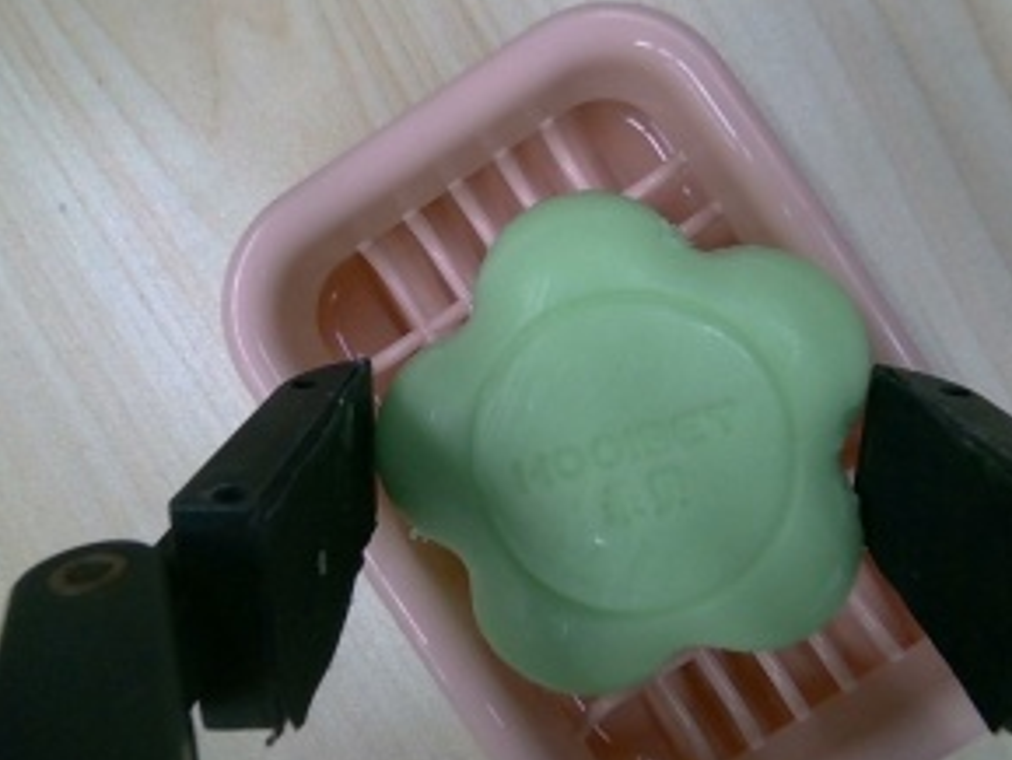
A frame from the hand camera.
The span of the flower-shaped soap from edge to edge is 5 centimetres.
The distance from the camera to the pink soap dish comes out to 12 centimetres.
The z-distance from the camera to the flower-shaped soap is 8 centimetres.
